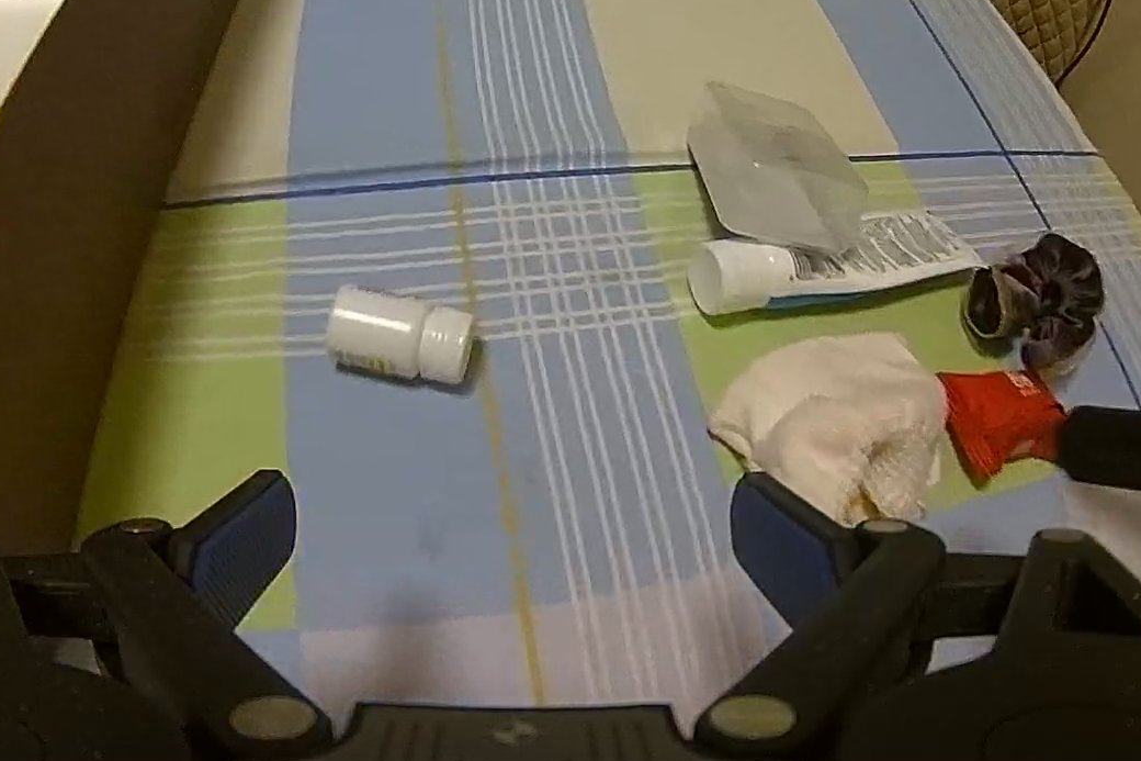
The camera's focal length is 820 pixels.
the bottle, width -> 28mm.
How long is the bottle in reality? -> 49mm.
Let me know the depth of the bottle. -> 261mm.
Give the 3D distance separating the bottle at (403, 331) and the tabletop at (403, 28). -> 182mm.
